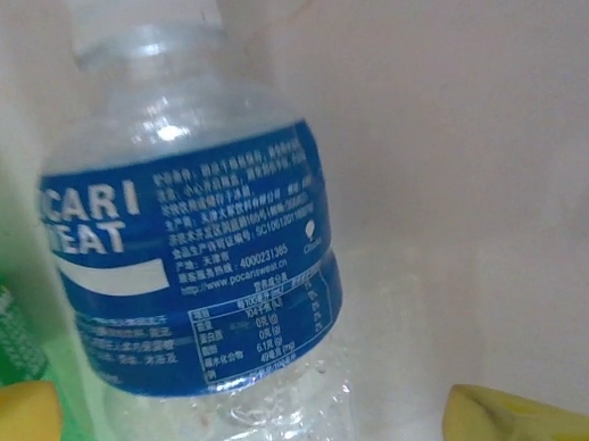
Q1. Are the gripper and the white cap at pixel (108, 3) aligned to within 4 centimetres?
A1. No

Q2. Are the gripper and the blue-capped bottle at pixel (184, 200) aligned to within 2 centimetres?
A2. No

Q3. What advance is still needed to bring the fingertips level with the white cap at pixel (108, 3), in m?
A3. 0.069

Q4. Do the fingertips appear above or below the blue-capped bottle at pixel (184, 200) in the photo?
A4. Below

